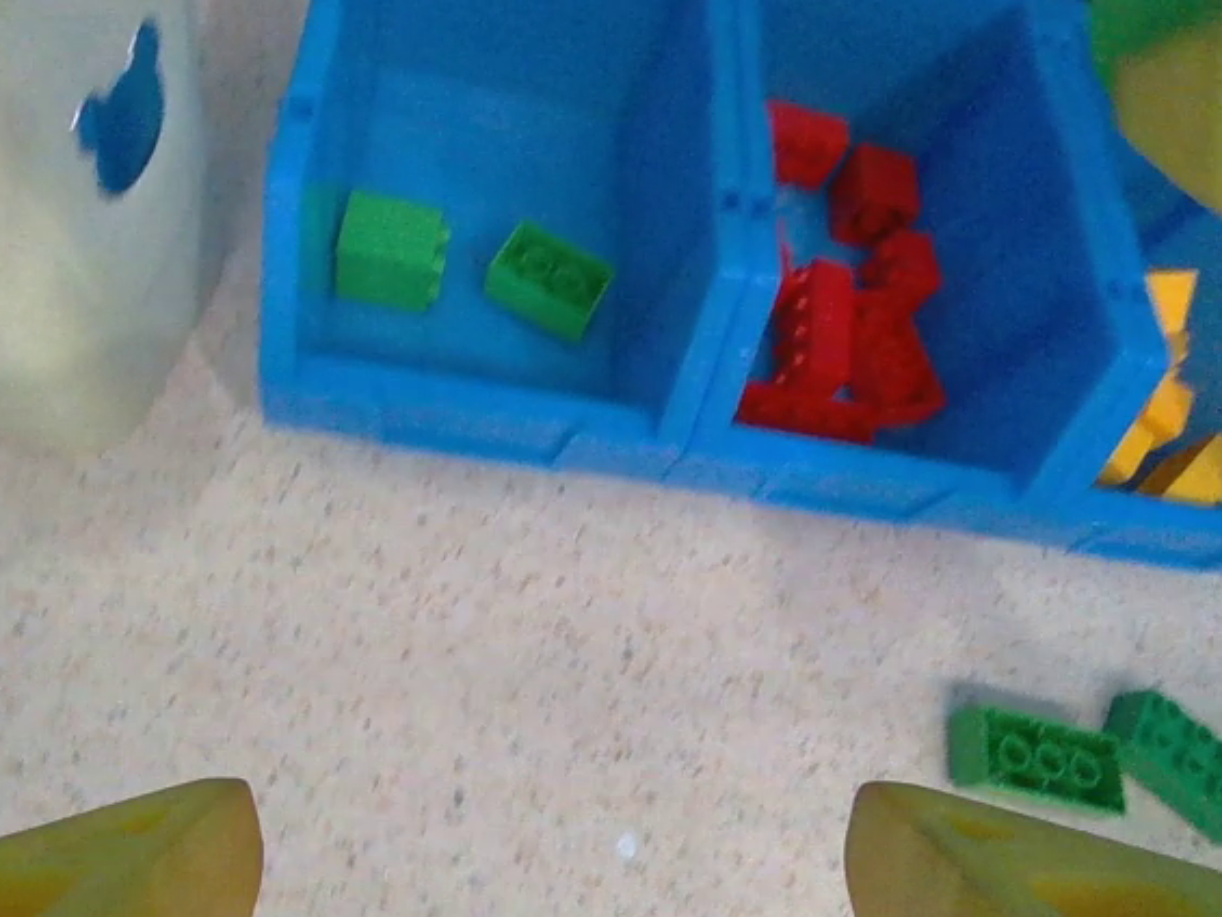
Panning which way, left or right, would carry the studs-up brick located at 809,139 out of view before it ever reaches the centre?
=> left
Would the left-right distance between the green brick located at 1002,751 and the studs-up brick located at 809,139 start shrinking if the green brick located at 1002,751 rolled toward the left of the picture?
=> yes
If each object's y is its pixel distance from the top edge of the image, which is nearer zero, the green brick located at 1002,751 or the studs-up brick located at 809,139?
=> the studs-up brick
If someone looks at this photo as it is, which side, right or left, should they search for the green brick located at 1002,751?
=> right
